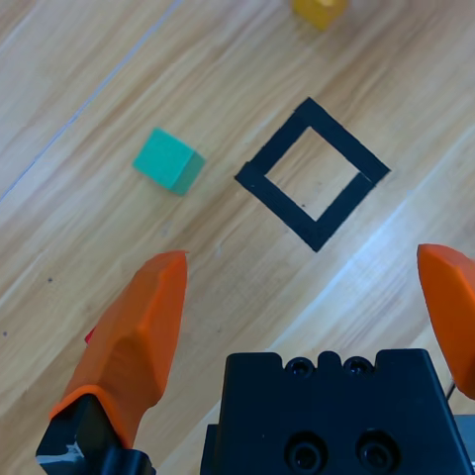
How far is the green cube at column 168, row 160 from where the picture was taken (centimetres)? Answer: about 32.3 cm
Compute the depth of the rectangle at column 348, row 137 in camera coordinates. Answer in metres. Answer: about 0.358 m
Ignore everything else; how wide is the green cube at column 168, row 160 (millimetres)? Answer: about 51 mm
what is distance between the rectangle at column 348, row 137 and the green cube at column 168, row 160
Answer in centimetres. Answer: about 16.2 cm
